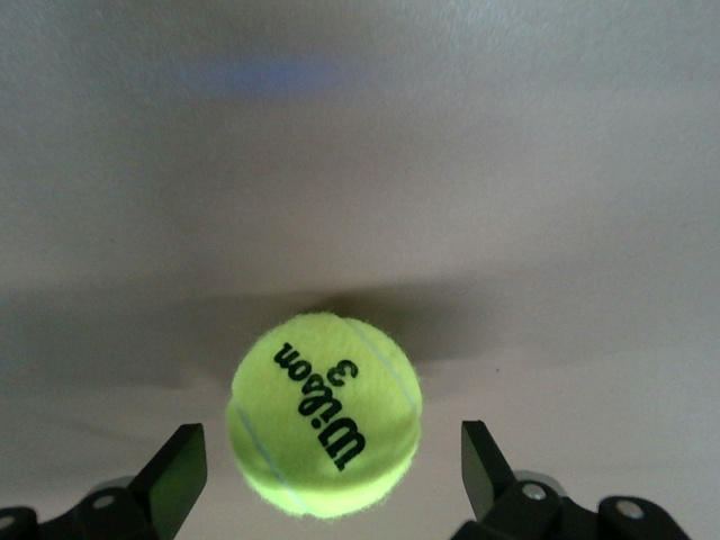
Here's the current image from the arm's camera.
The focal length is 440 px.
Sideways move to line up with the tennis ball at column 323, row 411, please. 0.1 cm left
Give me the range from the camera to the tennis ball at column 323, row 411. 12.8 cm
